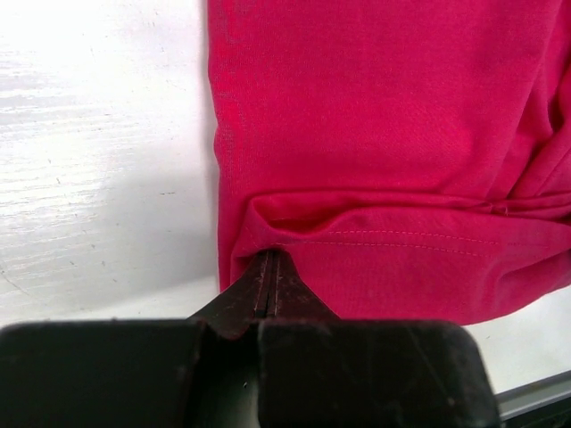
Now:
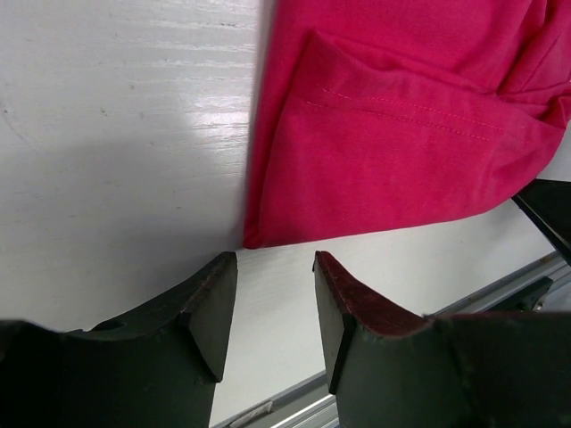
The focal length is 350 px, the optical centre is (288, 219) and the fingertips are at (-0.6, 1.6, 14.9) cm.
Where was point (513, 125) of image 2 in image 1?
[518, 235]
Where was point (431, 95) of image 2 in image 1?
[401, 221]
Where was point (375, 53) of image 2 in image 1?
[325, 197]
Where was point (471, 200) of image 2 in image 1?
[471, 310]
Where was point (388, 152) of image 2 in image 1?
[359, 271]
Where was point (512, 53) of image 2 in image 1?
[522, 158]
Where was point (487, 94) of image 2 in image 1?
[481, 207]
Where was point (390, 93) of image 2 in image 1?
[347, 226]
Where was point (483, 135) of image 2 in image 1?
[474, 252]
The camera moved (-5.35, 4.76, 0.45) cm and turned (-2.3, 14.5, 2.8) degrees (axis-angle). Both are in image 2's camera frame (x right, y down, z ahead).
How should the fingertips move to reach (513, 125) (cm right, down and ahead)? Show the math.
In image 1: (518, 235)
Lens distortion: small
Corrected for the turn = (518, 235) rotated by (2.3, -14.5, -2.8) degrees = (407, 212)
Parallax in x = 407 − 513 = -106 px
Pixels from centre = 407 − 288 = 119 px
Depth = (focal length × move right − pixels from centre × move ahead) ÷ parallax = (350 × (-5.35) − 119 × 0.45) ÷ (-106) = (-1872.5 − 53.55) ÷ (-106) = -1926.05 ÷ (-106) = 18.2 cm
Right of the camera ≈ 11.9 cm
Down from the camera ≈ -4.9 cm
Offset = (right, down, depth) − fingertips = (11.9, -4.9, 18.2) − (-0.6, 1.6, 14.9) = (12.5, -6.5, 3.3) cm
Would the fingertips close on that exact spot? no
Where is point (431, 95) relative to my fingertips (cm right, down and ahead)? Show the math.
In image 1: (401, 221)
Lens distortion: small
Corrected for the turn = (401, 221) rotated by (2.3, -14.5, -2.8) degrees = (308, 204)
Parallax in x = 308 − 431 = -123 px
Pixels from centre = 308 − 288 = 20 px
Depth = (focal length × move right − pixels from centre × move ahead) ÷ parallax = (350 × (-5.35) − 20 × 0.45) ÷ (-123) = (-1872.5 − 9) ÷ (-123) = -1881.5 ÷ (-123) = 15.3 cm
Right of the camera = (x − centre x) × depth ÷ focal length = (431 − 288) × 15.3 ÷ 350 = 6.3 cm
Down from the camera = (y − centre y) × depth ÷ focal length = (95 − 219) × 15.3 ÷ 350 = -5.4 cm
Offset = (right, down, depth) − fingertips = (6.3, -5.4, 15.3) − (-0.6, 1.6, 14.9) = (6.9, -7.0, 0.4) cm
Would the fingertips close on that exact spot? no
